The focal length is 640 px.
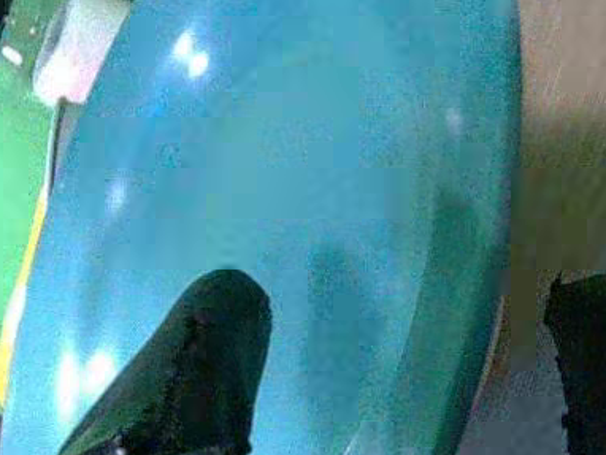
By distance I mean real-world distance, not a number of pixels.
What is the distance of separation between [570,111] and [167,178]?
0.437 feet

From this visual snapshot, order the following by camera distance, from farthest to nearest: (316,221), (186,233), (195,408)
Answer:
(186,233) > (316,221) > (195,408)

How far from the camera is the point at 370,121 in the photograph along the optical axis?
148mm

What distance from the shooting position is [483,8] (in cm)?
8.9

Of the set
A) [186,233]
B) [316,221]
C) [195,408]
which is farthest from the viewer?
[186,233]

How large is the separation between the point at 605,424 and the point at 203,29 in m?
0.176

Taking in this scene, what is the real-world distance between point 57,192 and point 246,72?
0.271 ft

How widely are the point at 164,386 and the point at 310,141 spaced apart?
0.347 feet

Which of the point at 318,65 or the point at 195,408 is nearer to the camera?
the point at 195,408

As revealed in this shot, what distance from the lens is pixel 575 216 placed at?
0.531 feet

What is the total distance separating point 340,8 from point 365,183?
0.152ft

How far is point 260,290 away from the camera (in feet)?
0.338

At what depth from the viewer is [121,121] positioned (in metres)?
0.236

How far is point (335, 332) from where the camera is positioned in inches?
5.54

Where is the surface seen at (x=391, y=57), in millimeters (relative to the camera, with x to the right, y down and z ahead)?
(20, -38, 143)

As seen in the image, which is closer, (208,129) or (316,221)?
(316,221)

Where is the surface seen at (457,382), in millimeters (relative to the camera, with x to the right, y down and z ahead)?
(20, 20, 81)

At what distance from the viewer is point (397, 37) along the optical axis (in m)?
0.140

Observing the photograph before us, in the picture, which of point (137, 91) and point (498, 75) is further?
point (137, 91)

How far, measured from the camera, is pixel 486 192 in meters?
0.083

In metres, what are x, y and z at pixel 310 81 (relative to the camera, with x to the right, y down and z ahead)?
(0.002, -0.038, 0.171)

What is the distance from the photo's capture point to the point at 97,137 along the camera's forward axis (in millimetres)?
239
